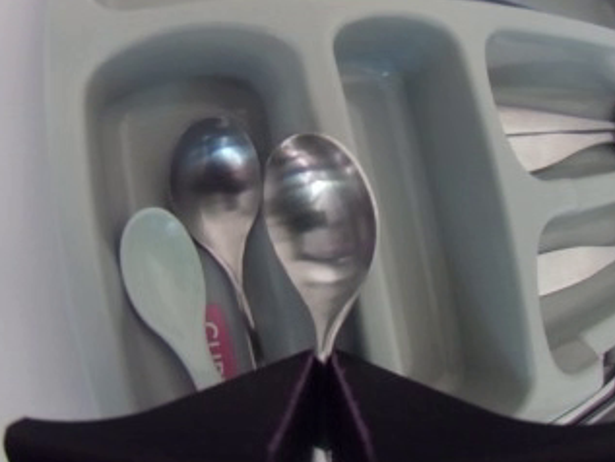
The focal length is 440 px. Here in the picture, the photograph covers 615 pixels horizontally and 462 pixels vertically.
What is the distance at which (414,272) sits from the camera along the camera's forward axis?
14.1cm

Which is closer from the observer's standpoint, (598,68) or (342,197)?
(342,197)

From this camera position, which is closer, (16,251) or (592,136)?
(16,251)

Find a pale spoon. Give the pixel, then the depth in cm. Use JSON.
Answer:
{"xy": [167, 286], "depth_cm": 11.9}

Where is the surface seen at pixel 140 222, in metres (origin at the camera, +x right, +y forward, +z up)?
(-0.046, 0.116, 0.003)

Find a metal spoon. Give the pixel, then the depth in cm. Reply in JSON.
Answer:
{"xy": [214, 179], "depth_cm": 11.5}

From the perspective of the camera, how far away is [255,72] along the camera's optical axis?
0.383ft

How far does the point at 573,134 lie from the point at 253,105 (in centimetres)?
16.0

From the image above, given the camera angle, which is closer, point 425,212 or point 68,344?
point 68,344

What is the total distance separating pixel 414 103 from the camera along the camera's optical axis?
0.138 metres

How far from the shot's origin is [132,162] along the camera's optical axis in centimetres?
12.5

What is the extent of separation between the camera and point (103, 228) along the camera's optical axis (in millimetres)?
105

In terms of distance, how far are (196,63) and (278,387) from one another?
8.9cm

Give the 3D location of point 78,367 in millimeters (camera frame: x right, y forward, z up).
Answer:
(-69, 115, -40)

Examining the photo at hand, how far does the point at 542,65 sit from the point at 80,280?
0.184 m

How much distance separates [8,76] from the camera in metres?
0.117

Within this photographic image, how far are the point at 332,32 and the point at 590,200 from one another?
134mm

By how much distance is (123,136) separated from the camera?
123mm

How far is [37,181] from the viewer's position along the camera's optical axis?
11.8 cm
